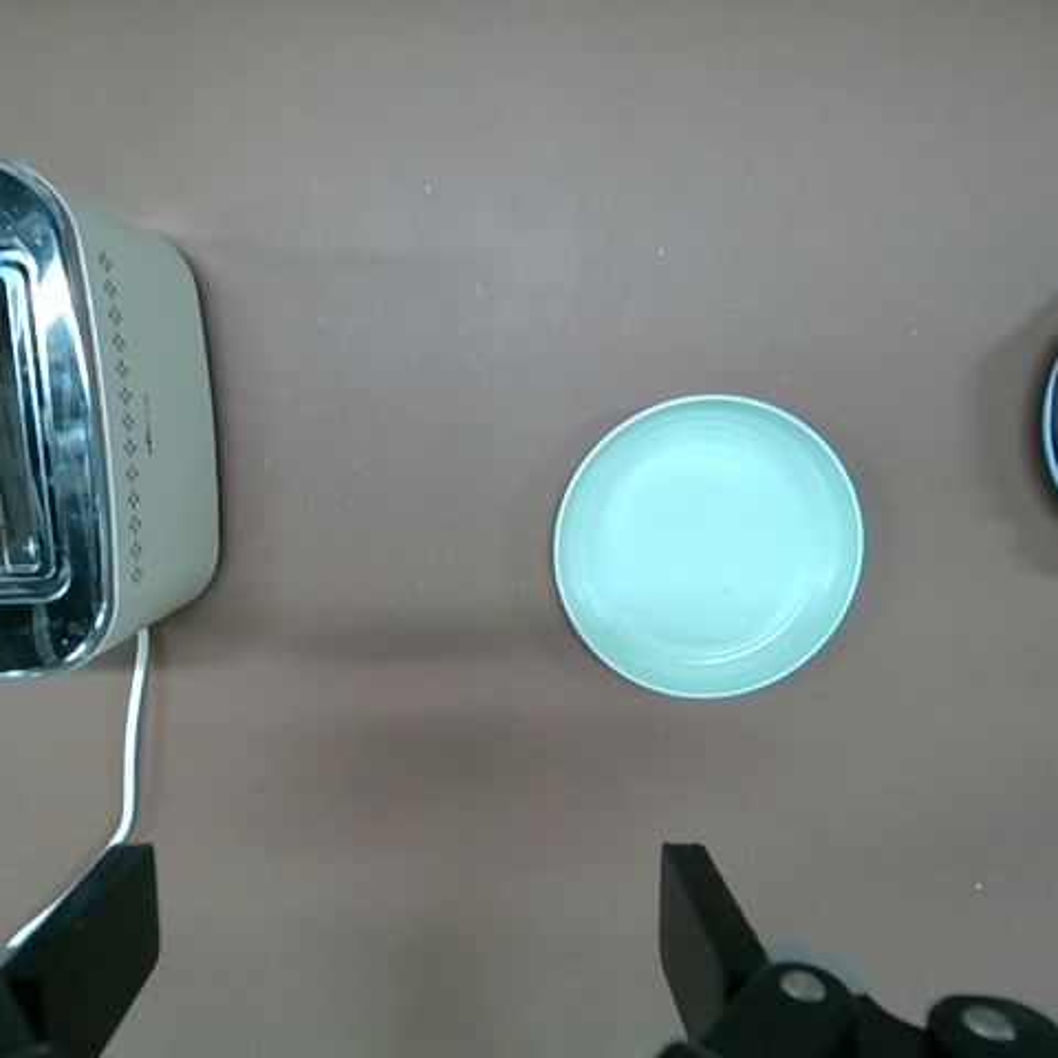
> Please check if the plate near (x=710, y=530)'s width goes beyond 8.2 centimetres.
Yes.
> Depth reading at the plate near (x=710, y=530) (centimetres)?
57.0
